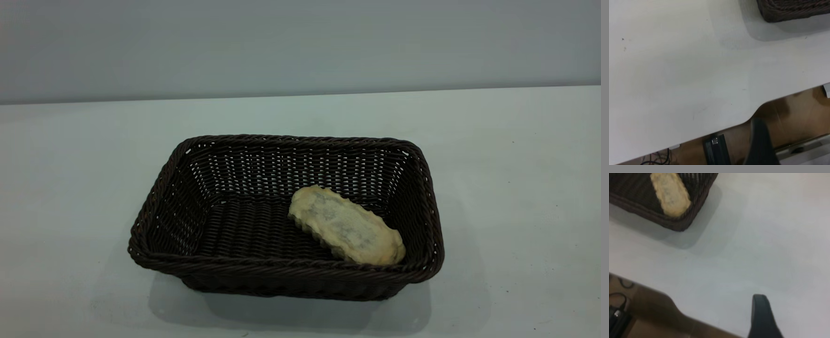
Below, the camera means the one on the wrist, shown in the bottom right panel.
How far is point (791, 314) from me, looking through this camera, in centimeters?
40.9 centimeters.

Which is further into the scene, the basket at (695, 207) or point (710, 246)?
That's point (710, 246).

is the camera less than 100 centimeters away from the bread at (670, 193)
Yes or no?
yes

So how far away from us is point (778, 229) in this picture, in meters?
Close to 0.485 meters.

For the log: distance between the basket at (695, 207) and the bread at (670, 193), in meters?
Straight line: 0.085 meters.

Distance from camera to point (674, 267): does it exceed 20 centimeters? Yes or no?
yes

